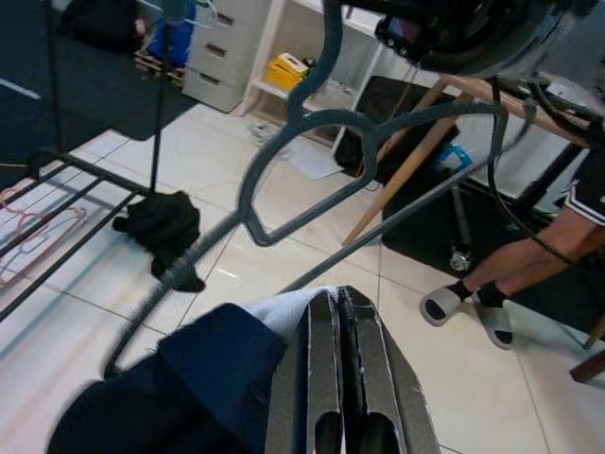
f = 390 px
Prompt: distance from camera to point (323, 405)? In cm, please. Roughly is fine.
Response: 7

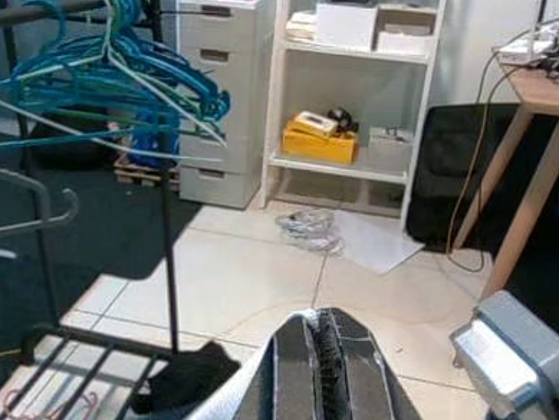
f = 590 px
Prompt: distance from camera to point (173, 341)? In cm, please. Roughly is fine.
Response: 126

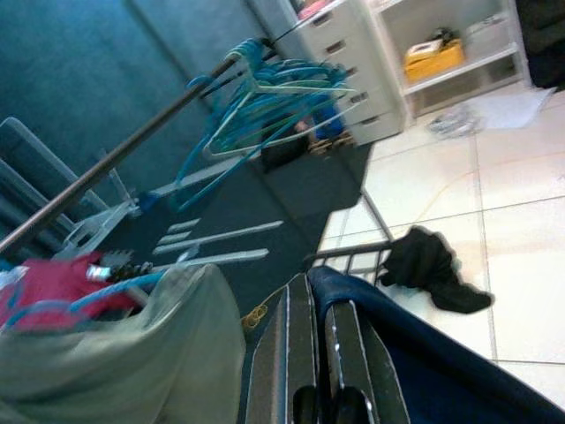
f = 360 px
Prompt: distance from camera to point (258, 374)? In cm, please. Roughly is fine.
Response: 7

